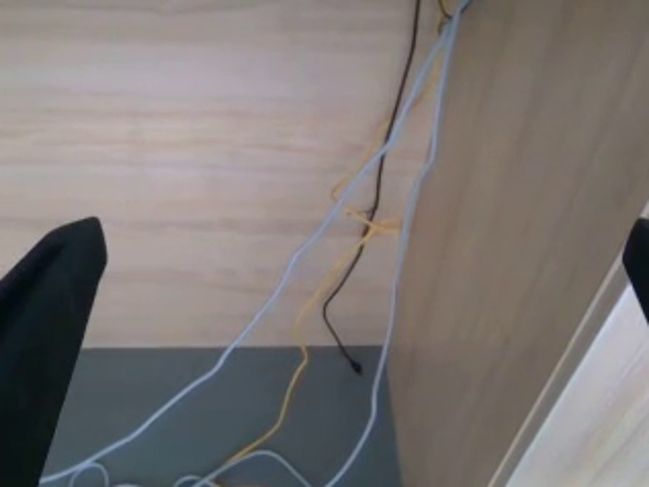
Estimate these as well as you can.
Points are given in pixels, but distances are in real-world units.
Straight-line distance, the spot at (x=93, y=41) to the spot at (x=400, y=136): 393 millimeters.
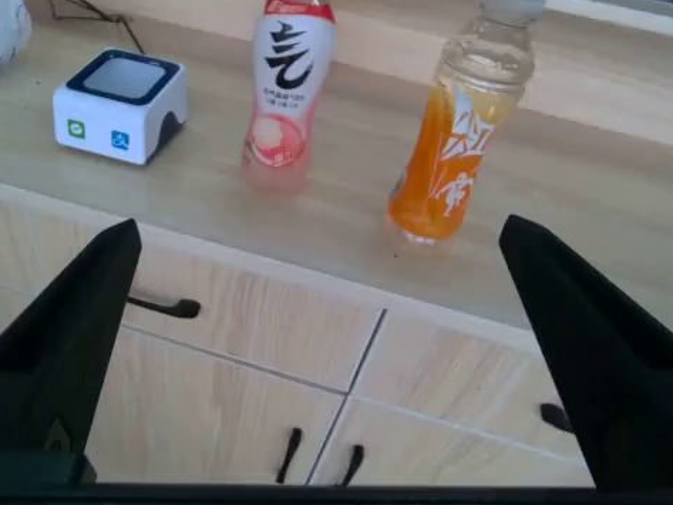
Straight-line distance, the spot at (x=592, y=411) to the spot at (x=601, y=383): 6 millimeters.
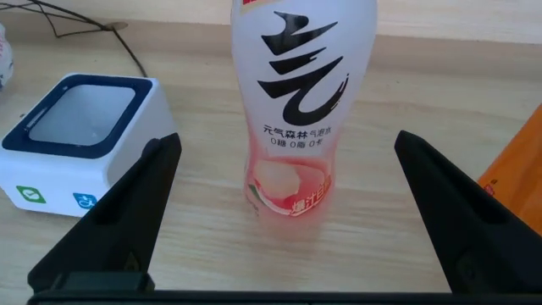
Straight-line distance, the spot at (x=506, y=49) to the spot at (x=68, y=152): 574 millimeters.
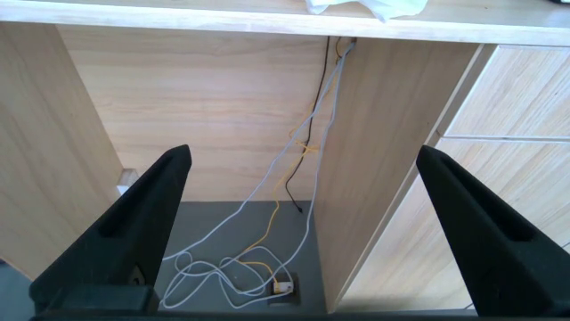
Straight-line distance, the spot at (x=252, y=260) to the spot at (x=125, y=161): 567 millimeters.
